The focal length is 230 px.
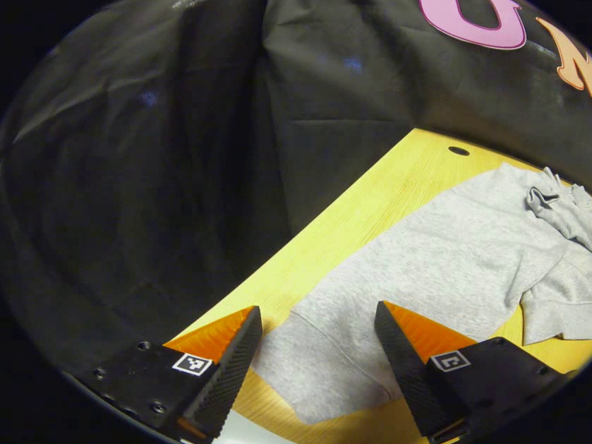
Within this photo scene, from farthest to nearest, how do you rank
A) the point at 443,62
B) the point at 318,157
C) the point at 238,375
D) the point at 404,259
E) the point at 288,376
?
the point at 318,157 > the point at 443,62 > the point at 404,259 > the point at 288,376 > the point at 238,375

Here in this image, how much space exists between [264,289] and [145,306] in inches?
16.00

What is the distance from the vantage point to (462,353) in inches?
2.34

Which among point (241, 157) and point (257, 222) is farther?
point (257, 222)

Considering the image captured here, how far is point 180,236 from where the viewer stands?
16.92 inches

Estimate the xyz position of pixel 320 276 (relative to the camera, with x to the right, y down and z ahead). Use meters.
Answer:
(0.020, 0.052, 0.183)

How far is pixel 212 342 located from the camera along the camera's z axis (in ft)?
0.31

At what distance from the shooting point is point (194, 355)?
0.256 feet

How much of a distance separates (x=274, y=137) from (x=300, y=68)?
0.24 m

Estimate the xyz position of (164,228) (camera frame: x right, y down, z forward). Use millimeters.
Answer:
(-256, 16, 385)

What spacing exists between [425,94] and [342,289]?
1.898 ft

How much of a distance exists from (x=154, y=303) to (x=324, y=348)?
459mm

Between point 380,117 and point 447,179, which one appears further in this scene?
point 380,117

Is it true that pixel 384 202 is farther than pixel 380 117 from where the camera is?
No

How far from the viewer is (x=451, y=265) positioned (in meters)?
0.17

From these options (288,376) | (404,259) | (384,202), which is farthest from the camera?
(384,202)

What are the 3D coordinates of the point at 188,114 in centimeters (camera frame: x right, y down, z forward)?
(-20.0, -21.5, 33.2)

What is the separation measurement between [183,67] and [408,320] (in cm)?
47.8

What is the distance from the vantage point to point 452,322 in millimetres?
125

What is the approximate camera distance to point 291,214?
850mm

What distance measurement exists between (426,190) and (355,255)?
17.8cm

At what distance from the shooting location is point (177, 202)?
39.6 centimetres

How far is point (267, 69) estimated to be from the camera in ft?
1.56
